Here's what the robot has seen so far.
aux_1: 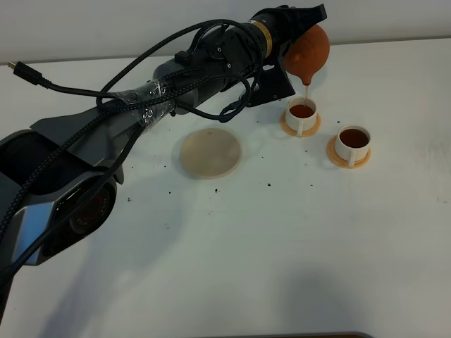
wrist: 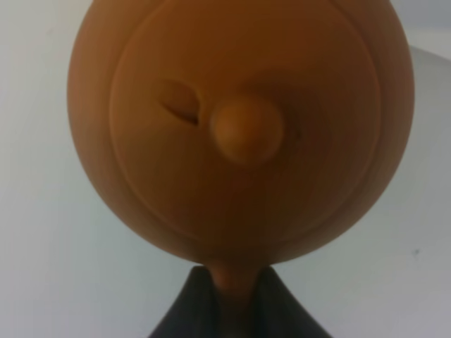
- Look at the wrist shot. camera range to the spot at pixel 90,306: 29 cm.
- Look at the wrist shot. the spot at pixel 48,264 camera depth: 29 cm.
